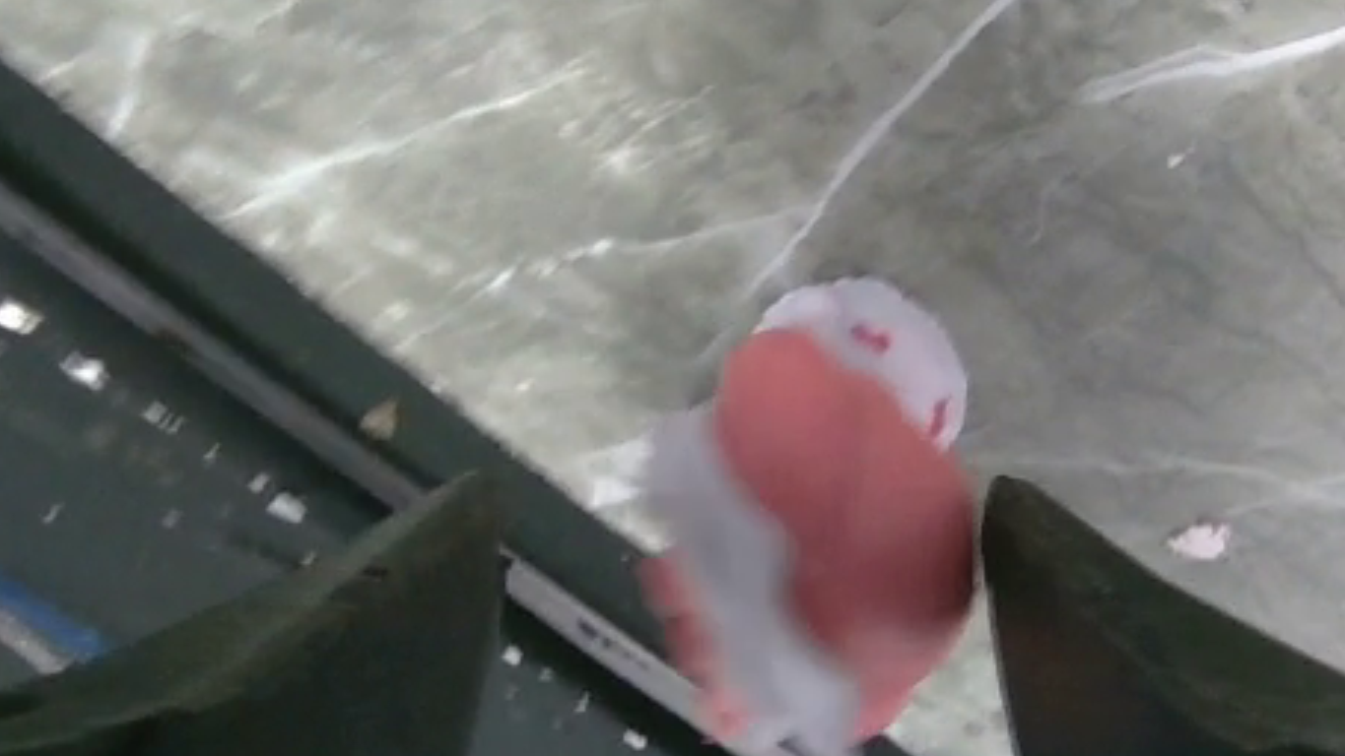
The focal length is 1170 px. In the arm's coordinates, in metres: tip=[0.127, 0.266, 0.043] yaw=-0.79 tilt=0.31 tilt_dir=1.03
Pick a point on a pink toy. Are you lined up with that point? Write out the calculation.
Pink toy: pixel (814, 577)
Going straight down, the gripper lands at: (740, 506)
Error right in the image ≈ 0.011 m
Error up in the image ≈ 0.009 m (as if seen from straight overhead; perspective puts the point's pixel below the landing spot)
Image right, in the arm's axes = (cos(yaw), sin(yaw)) = (cos(-0.79), sin(-0.79)) = (0.704, -0.710)
Image up, in the arm's axes = (-sin(yaw), cos(yaw)) = (0.710, 0.704)
Move = error right × image right + error up × image up = 0.011 × (0.704, -0.710) + 0.009 × (0.710, 0.704) = (0.014, -0.001) m
Goal = tip + move = (0.127, 0.266) + (0.014, -0.001) = (0.141, 0.265) m
Distance to move = √(0.014² + (-0.001)²) = 0.014 m
Lined up (within 0.02 m)? 0.014 < 0.02, so yes
